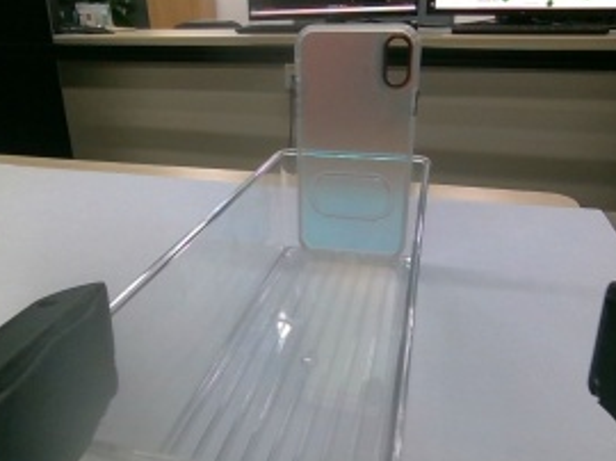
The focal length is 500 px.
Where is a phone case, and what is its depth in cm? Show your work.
Pixel: (357, 58)
Edge pixels: (357, 26), (357, 249)
Apparent size = 249 - 26 = 223 px
Actual size ≈ 14.1 cm
Depth = focal length × actual size / apparent size = 500 × 14.1 / 223 = 31.6 cm
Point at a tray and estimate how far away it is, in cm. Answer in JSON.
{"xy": [249, 432], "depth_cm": 21.3}
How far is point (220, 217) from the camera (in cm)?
23.9
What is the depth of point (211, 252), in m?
0.234
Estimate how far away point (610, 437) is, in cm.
20.6
